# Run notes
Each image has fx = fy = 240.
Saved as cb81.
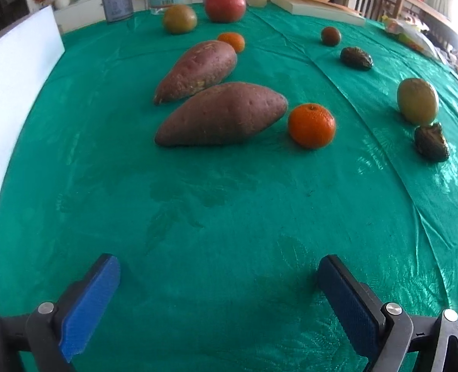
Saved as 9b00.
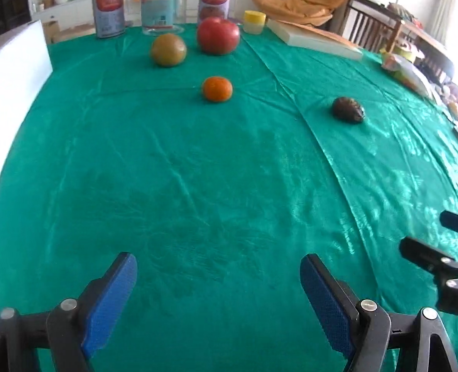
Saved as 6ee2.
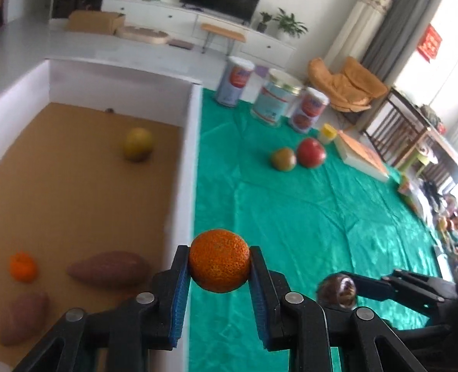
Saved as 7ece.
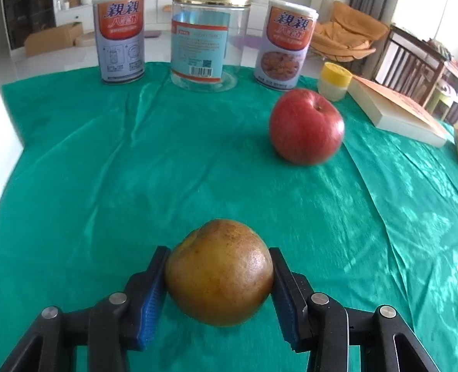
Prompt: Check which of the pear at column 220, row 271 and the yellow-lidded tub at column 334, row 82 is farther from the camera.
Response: The yellow-lidded tub

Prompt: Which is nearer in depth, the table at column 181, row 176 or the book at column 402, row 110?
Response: The table

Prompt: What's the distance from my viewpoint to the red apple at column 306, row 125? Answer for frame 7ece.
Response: About 174 millimetres

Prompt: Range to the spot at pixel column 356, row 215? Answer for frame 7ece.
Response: About 184 millimetres

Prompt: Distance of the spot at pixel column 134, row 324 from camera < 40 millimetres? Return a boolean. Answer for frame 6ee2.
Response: False

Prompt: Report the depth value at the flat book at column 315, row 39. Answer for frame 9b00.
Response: About 413 millimetres

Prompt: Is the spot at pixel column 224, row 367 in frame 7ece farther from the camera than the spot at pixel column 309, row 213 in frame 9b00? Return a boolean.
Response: False

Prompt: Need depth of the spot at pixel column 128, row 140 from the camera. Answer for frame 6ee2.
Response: About 324 millimetres

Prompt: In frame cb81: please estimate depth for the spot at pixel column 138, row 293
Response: About 101 millimetres

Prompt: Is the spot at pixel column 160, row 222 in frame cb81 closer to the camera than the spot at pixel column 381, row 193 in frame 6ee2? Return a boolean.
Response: True

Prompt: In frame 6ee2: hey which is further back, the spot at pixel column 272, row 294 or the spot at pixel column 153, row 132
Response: The spot at pixel column 153, row 132

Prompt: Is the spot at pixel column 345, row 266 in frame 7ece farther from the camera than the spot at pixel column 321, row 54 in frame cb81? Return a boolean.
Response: False

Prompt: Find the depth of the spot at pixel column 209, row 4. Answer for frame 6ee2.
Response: About 2165 millimetres

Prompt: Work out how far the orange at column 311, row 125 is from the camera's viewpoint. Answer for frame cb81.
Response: About 142 millimetres

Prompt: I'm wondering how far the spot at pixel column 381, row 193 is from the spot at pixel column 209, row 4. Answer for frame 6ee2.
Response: About 2718 millimetres

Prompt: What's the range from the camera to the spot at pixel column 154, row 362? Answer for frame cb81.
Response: About 82 millimetres

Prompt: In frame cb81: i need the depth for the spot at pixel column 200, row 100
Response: About 140 millimetres

